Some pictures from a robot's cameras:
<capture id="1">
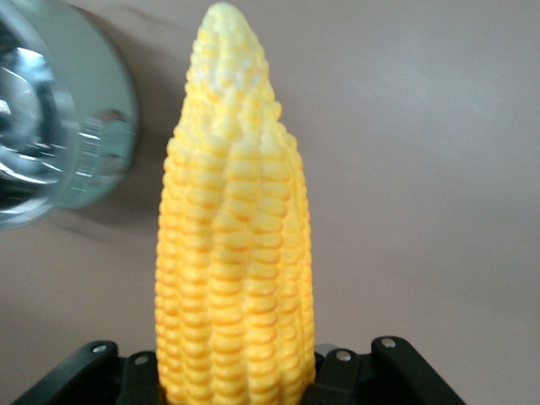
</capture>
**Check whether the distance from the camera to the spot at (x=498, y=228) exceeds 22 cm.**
yes

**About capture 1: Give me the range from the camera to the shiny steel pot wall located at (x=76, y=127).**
29.5 cm

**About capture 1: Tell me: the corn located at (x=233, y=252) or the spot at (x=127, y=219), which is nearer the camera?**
the corn located at (x=233, y=252)

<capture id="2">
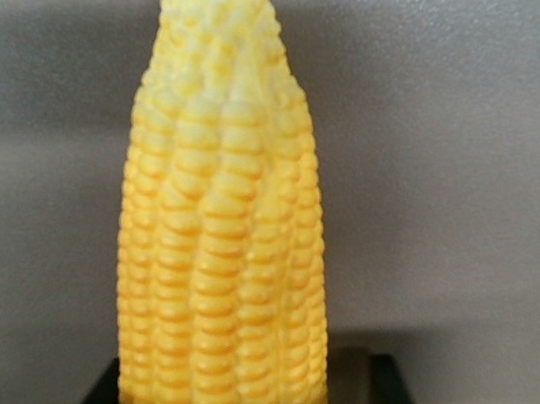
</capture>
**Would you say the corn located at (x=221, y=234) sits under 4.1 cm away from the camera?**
no

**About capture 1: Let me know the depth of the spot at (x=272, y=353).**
9.4 cm

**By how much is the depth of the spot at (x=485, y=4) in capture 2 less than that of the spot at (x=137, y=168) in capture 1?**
32.2 cm

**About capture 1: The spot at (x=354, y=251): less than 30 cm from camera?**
no

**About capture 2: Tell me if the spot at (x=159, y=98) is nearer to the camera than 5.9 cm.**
no

